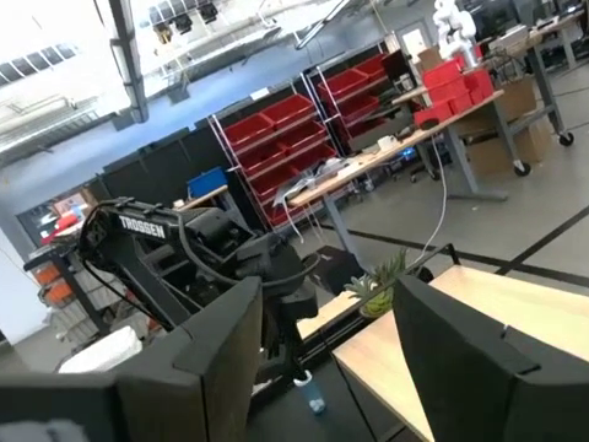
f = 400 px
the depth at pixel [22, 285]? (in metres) 4.79 m.
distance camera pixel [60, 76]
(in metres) 3.74 m.
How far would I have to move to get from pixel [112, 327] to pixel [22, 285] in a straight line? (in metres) 3.13 m.
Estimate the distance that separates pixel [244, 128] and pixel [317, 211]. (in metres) 1.26 m.
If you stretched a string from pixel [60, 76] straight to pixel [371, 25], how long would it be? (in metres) 3.66 m.
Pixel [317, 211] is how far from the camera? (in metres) 4.66 m.
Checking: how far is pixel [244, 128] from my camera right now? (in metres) 4.46 m.
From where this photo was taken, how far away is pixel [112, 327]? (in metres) 2.54 m.
